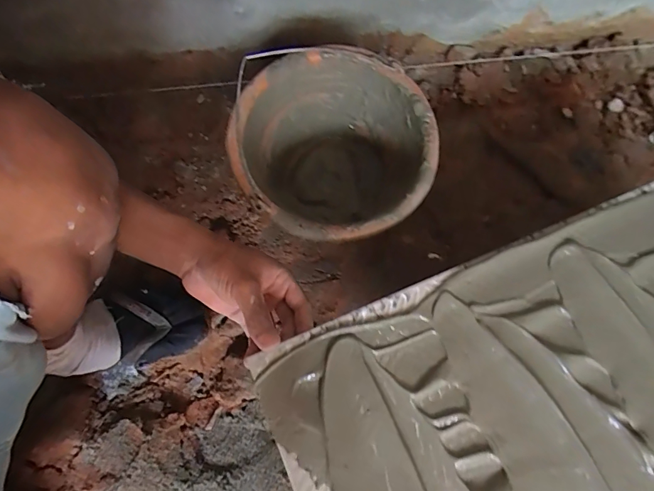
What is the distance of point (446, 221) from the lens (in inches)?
25.62

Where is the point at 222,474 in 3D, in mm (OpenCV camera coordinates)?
(-135, 296, 535)

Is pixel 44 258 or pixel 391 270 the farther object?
pixel 391 270

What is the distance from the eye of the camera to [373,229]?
1.601ft

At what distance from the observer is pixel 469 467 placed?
1.182ft

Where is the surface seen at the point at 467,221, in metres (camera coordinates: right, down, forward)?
(0.220, -0.037, 0.644)

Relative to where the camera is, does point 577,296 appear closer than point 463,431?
No

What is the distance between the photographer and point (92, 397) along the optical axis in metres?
0.57

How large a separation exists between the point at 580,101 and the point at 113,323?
806 mm

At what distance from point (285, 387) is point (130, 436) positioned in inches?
12.39

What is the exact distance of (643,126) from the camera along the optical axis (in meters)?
0.68

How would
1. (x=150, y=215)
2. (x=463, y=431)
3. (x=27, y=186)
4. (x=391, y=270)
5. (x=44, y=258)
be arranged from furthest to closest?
(x=391, y=270)
(x=150, y=215)
(x=463, y=431)
(x=44, y=258)
(x=27, y=186)

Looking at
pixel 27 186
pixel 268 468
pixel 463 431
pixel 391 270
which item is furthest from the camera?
pixel 391 270

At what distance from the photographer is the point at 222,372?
583mm

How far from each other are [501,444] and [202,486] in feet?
1.25

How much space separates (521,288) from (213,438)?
439 millimetres

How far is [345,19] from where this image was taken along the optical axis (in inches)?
25.22

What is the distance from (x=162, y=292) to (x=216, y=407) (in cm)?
18.1

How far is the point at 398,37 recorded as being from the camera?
2.249ft

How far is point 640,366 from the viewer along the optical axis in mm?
385

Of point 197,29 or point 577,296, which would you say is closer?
point 577,296

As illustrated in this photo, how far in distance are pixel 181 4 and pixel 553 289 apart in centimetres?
61.9

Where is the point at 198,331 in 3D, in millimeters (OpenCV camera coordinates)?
(-179, 120, 575)
